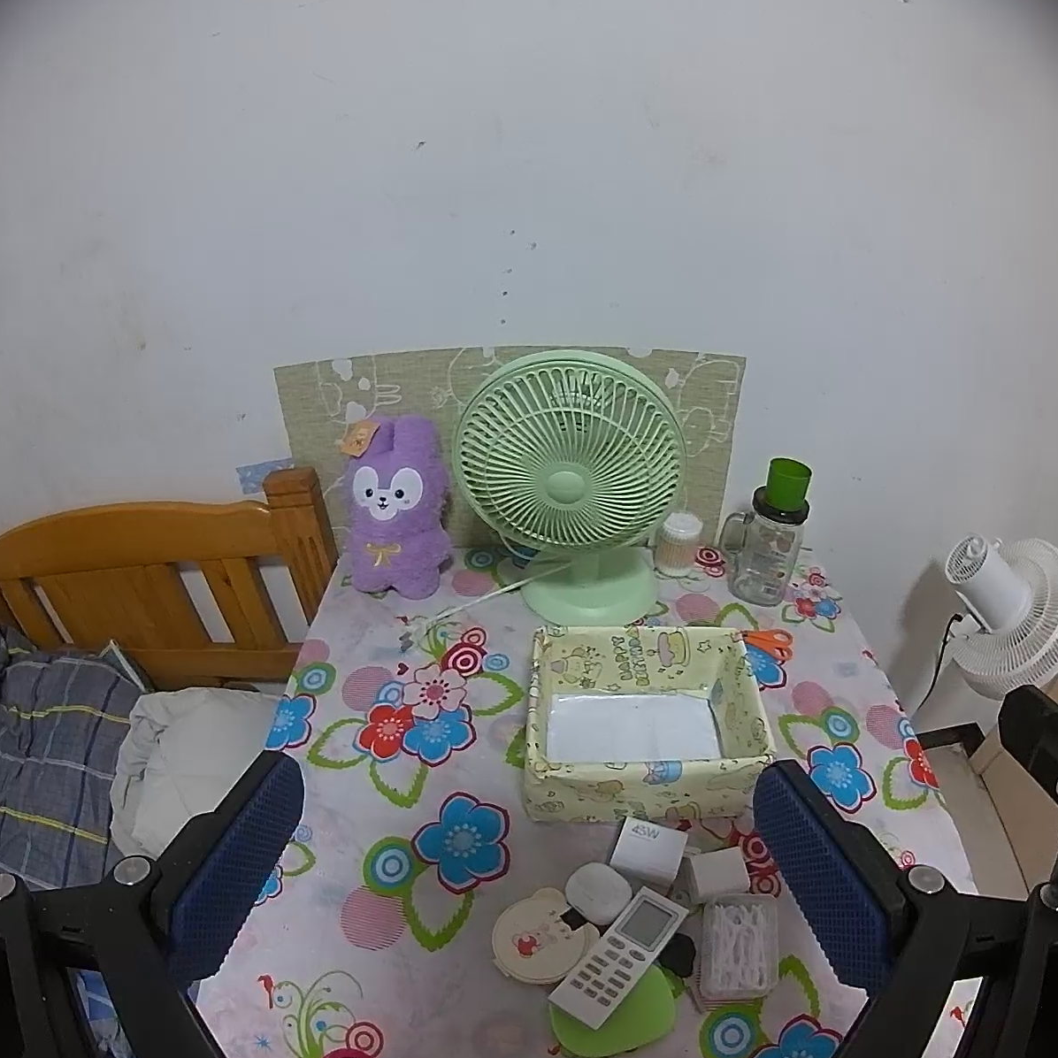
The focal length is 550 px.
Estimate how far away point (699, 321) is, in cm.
56.7
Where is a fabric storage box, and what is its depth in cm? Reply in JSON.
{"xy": [643, 722], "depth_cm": 51.7}
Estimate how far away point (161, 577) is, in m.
0.758
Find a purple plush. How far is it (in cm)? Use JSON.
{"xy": [397, 482], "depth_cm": 62.4}
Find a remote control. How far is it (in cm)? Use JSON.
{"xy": [648, 922], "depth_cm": 35.4}
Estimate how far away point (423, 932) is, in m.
0.371
